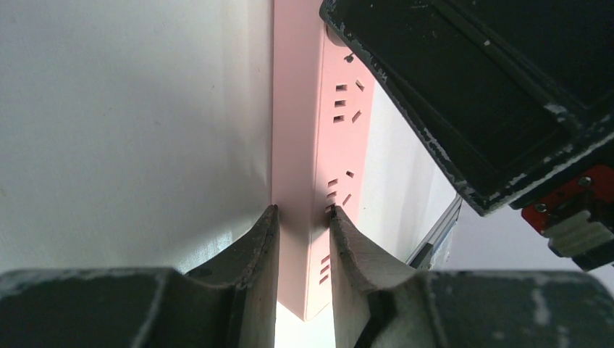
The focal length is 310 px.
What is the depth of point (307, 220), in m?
0.142
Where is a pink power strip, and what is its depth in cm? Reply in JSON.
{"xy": [323, 80], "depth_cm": 11.8}
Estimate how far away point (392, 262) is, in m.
0.081
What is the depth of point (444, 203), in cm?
52.1
